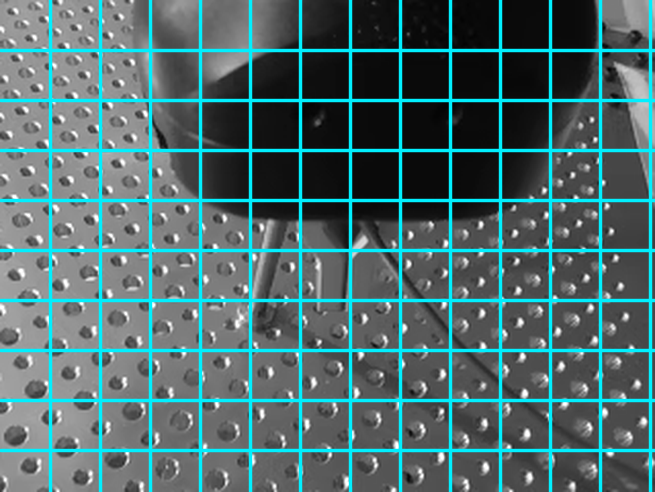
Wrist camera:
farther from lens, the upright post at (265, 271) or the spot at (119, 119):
The spot at (119, 119).
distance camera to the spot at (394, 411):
280 mm.
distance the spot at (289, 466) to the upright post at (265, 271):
81 mm.
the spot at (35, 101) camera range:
342 mm.
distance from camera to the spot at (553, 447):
286 mm.
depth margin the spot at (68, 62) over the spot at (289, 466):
114 mm.
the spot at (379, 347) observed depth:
299 mm.
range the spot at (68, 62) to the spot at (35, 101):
40 mm.
